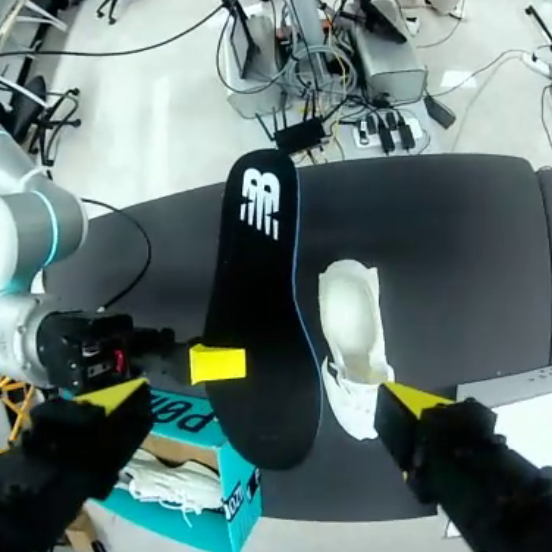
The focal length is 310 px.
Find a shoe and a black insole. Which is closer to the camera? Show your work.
Shoe: pixel (348, 285), depth ≈ 39.6 cm
Black insole: pixel (267, 410), depth ≈ 21.8 cm
Depths: 21.8 < 39.6
Closer to the camera: black insole
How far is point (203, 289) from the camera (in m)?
0.571
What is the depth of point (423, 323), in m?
0.443
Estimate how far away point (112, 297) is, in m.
0.652
